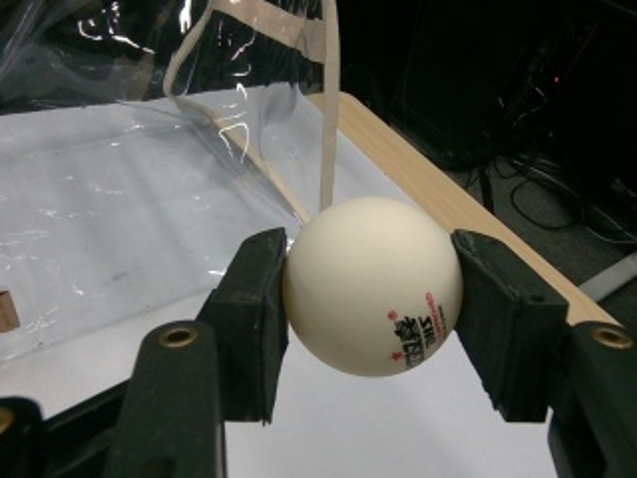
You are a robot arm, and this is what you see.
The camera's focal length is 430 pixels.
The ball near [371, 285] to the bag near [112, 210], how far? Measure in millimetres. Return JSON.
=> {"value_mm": 326}
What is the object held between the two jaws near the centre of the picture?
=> A ping-pong ball
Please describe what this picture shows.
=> A black gripper holds a white ping-pong ball above a white surface, with a clear plastic item with beige trim behind it and dark floor with cables to the right.
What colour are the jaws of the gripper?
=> Black
